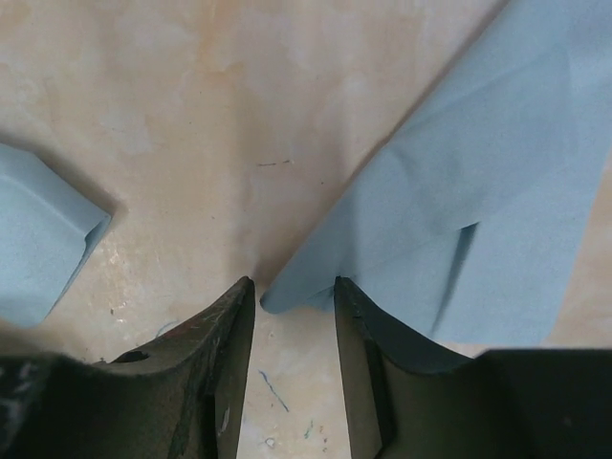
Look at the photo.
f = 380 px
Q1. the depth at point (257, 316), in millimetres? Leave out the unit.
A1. 155

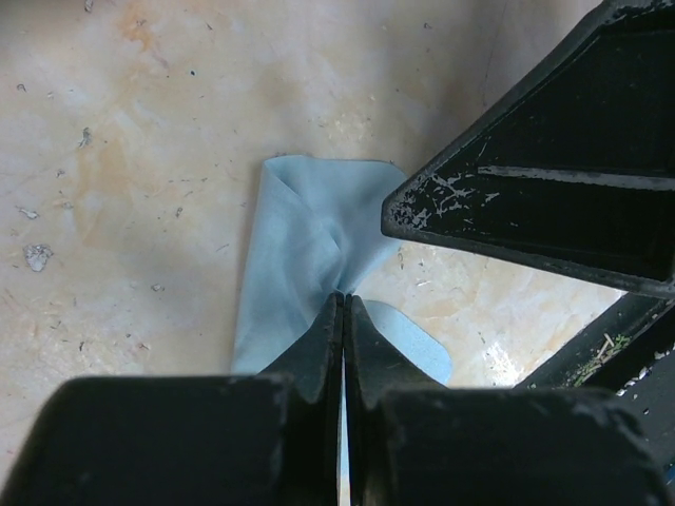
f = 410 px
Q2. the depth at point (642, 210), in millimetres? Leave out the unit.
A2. 99

